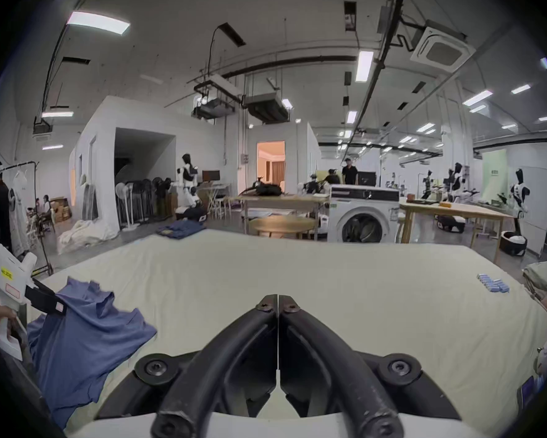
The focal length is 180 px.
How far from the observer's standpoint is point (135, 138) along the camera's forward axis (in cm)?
357.3

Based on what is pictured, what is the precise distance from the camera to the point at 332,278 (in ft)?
1.75

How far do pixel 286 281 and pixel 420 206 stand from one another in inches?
52.70

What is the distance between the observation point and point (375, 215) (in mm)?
1244

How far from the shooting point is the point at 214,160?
5.91 meters

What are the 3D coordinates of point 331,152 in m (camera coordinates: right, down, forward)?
(2.796, -3.250, 7.829)

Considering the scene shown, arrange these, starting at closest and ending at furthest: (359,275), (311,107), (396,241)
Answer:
(359,275), (396,241), (311,107)

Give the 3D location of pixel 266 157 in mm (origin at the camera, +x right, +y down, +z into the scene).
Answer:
(-288, -2489, 6818)

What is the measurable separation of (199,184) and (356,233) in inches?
196.07

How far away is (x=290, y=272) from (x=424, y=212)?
1326mm

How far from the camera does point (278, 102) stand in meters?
4.81

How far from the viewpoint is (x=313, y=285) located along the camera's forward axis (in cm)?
49.7

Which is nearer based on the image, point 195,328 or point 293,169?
point 195,328

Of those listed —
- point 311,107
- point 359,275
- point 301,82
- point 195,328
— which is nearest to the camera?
point 195,328

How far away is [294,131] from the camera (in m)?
5.92

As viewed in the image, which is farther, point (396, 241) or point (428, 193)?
point (428, 193)

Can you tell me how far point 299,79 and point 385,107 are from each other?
4.49 metres

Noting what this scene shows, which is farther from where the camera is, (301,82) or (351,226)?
(301,82)

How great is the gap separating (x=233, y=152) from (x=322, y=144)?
14.751 feet

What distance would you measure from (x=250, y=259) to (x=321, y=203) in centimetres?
97.3

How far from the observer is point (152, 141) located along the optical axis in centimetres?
425.8

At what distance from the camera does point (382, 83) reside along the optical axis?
4.80 m

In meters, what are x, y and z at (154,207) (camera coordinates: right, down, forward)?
(-3.427, -0.342, 4.312)
